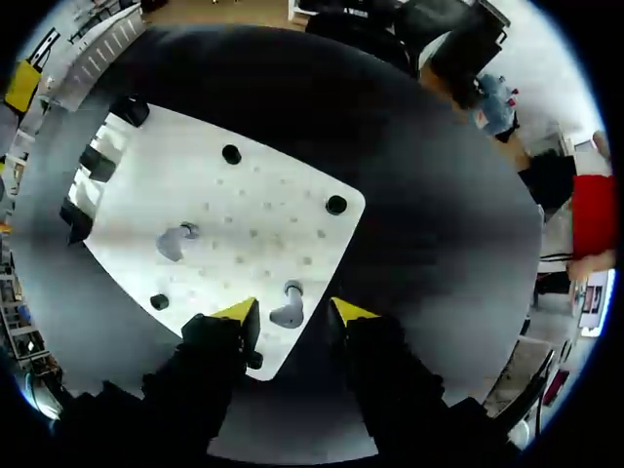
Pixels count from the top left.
is the spot at pixel (354, 90) behind the small pale earbud at pixel (288, 314) depth-wise
[1] Yes
[2] No
Answer: 1
Depth-wise, the spot at pixel (182, 199) or the spot at pixel (301, 51): which comes first?
[1] the spot at pixel (182, 199)
[2] the spot at pixel (301, 51)
Answer: 1
So how far away from us is the spot at pixel (433, 213) in this picture?
[1] 153 mm
[2] 35 mm
[3] 73 mm
[4] 17 mm
Answer: 1
How far does the camera sit from the spot at pixel (248, 142)?
[1] 142 mm
[2] 77 mm
Answer: 1
Distance of the spot at pixel (369, 232) from the lens?
[1] 1502 mm
[2] 146 mm
[3] 318 mm
[4] 691 mm
Answer: 2
Where along the depth axis is the spot at pixel (241, 146), counting from the camera?
[1] 213 mm
[2] 142 mm
[3] 94 mm
Answer: 2
